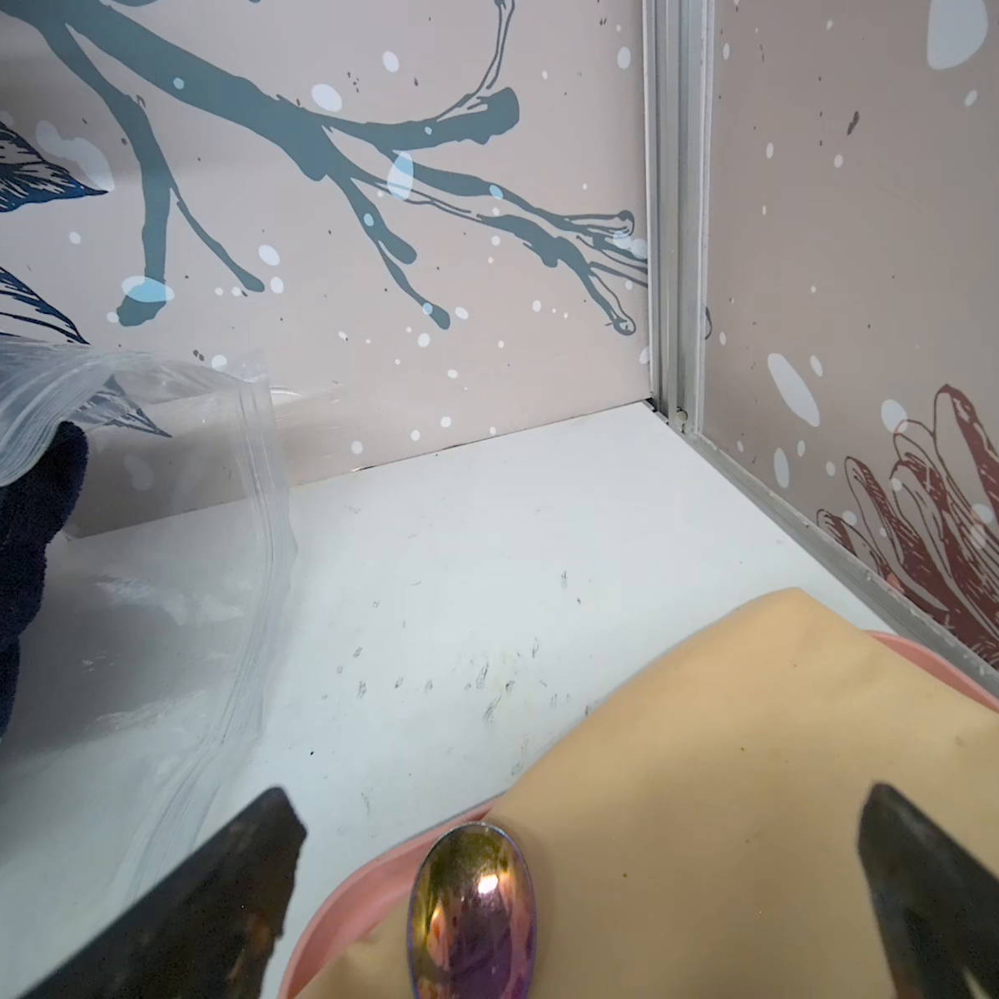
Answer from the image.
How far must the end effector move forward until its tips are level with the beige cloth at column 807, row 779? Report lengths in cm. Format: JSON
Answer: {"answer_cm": 7.6}
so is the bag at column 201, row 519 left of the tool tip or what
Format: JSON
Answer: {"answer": true}
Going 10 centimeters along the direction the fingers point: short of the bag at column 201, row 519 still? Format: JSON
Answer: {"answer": true}
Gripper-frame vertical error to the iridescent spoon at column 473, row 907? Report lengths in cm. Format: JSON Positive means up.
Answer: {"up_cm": -9.6}
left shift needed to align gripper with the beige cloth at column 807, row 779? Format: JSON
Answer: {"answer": false}
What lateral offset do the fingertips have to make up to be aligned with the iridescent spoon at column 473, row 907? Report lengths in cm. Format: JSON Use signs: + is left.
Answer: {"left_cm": 3.1}
